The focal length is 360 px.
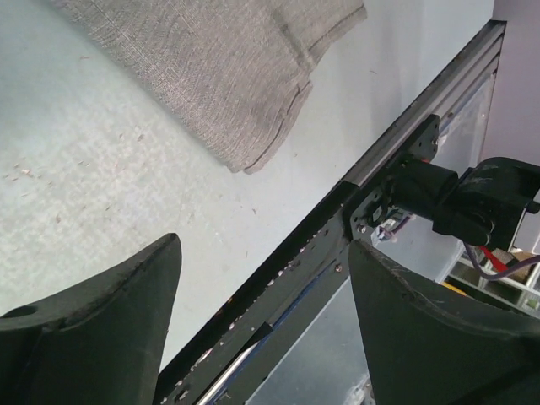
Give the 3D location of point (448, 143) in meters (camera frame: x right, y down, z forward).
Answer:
(0.270, -0.089, 0.547)

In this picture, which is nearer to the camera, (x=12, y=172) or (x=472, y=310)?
(x=472, y=310)

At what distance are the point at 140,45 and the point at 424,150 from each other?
39.3cm

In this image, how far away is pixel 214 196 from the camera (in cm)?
25.7

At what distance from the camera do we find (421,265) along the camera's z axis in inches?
27.89

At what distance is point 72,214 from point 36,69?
2.87 inches

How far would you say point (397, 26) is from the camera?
13.41 inches

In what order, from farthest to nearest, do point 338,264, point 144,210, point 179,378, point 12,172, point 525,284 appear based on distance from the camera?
point 525,284, point 338,264, point 179,378, point 144,210, point 12,172

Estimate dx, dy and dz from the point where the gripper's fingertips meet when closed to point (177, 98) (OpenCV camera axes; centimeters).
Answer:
(-5.1, -7.8, 5.8)

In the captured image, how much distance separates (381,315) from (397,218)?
0.418 meters

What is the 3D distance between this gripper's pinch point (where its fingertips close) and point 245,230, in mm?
146

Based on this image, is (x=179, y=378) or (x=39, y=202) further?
(x=179, y=378)

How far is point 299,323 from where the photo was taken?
41.7 cm

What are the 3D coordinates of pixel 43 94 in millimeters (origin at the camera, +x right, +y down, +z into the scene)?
(-101, -48, 161)

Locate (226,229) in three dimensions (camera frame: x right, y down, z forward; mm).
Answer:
(-33, 21, 278)

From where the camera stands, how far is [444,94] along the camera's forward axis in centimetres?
47.2

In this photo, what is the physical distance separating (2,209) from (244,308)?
218mm

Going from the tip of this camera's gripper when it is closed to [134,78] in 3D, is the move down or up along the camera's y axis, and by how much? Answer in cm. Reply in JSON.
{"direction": "up", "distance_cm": 8.3}

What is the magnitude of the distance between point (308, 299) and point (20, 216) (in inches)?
12.02

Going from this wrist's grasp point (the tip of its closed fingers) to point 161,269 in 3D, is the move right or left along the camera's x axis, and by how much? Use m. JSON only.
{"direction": "left", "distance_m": 0.034}

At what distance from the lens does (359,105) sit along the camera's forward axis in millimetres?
346

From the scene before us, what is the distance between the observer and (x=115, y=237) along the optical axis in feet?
0.697

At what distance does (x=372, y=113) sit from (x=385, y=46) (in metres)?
0.063

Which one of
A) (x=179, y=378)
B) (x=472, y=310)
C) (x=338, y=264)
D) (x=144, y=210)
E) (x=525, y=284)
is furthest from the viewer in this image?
(x=525, y=284)

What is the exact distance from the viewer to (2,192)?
0.536ft

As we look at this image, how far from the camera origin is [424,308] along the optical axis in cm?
7.9
